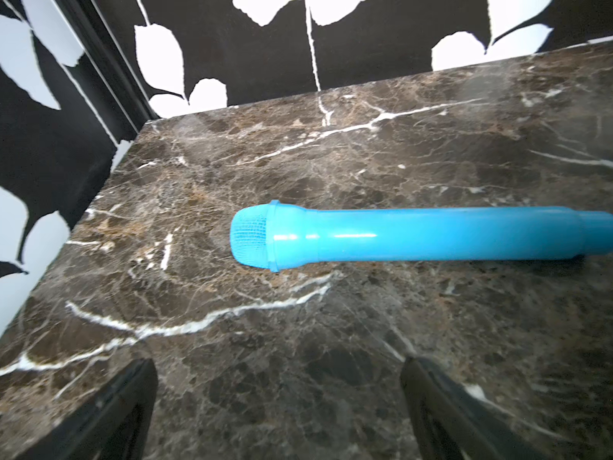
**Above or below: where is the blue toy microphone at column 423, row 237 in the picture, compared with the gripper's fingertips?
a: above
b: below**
a

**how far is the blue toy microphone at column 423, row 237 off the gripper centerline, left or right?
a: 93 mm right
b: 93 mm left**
a

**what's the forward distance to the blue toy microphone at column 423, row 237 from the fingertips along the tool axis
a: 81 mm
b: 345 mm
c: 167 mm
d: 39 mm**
a

